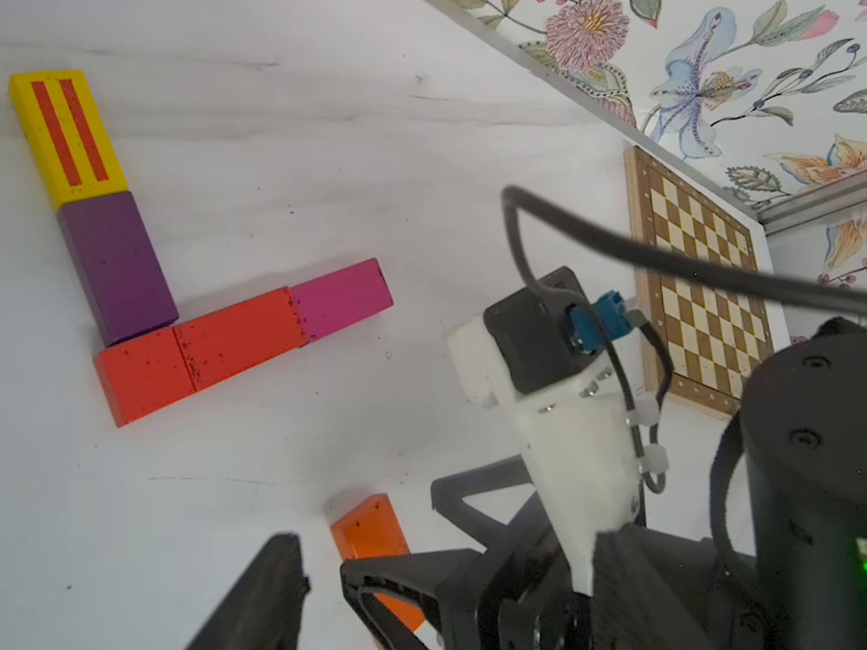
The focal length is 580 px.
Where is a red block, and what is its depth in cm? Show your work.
Position in the image: (246, 333)
Endpoints: (185, 358), (297, 315)
Span in the image = sqrt((297 - 185)^2 + (358 - 315)^2) = 120 px
Physical span ≈ 5.5 cm
Depth = focal length * physical span / span in the image = 580 * 5.5 / 120 = 26.6 cm
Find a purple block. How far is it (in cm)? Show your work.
Position in the image: (102, 224)
Endpoints: (92, 198), (143, 333)
Span in the image = sqrt((143 - 92)^2 + (333 - 198)^2) = 144 px
Physical span ≈ 6.0 cm
Depth = focal length * physical span / span in the image = 580 * 6.0 / 144 = 24.2 cm
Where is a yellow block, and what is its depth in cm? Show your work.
Position in the image: (55, 106)
Endpoints: (43, 73), (91, 197)
Span in the image = sqrt((91 - 43)^2 + (197 - 73)^2) = 133 px
Physical span ≈ 5.6 cm
Depth = focal length * physical span / span in the image = 580 * 5.6 / 133 = 24.4 cm
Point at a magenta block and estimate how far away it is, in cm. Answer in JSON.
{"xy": [333, 301], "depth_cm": 31.3}
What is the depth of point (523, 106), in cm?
51.9
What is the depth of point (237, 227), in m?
0.308
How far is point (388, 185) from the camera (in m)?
0.387
